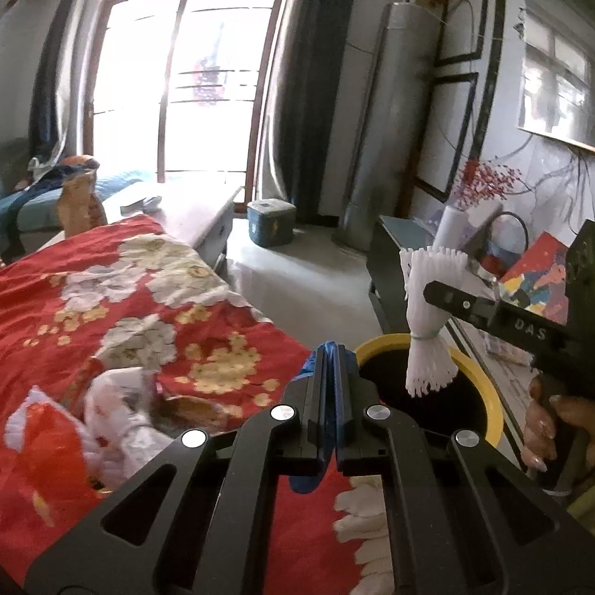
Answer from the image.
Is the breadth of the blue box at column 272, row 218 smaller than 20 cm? no
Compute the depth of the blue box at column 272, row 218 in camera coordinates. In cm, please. approximately 168.3 cm
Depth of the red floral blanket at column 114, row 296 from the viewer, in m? approximately 0.335 m
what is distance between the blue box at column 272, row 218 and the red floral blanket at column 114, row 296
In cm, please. approximately 142.5 cm
